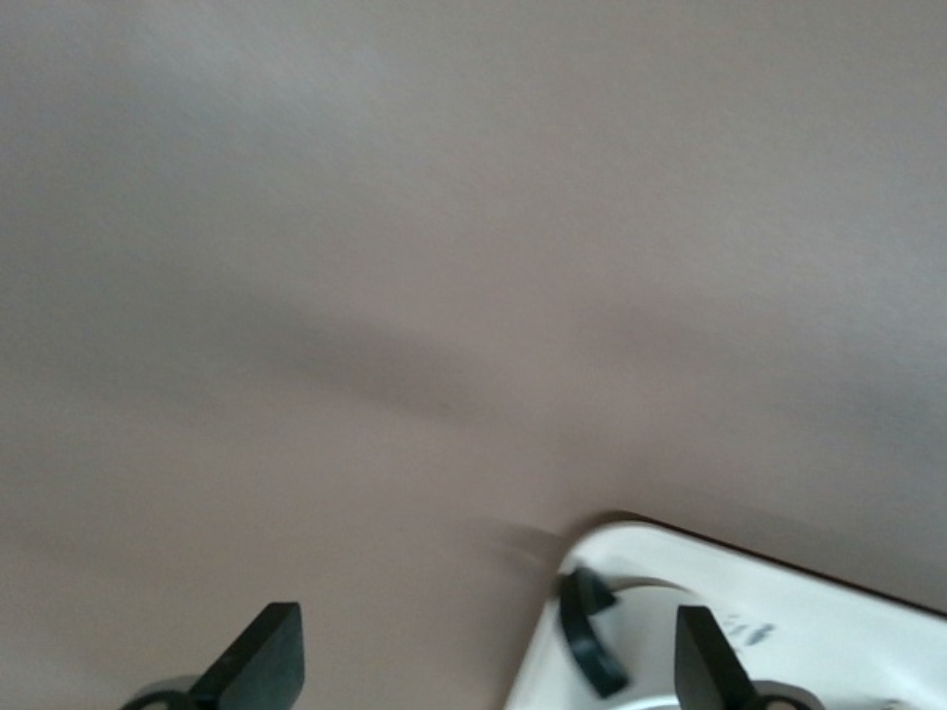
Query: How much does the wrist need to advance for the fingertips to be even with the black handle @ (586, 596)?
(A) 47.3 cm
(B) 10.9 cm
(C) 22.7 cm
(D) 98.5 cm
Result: B
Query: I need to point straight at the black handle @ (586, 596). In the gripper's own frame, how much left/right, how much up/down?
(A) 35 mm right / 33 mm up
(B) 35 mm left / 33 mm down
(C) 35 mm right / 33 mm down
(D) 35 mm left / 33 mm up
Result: C
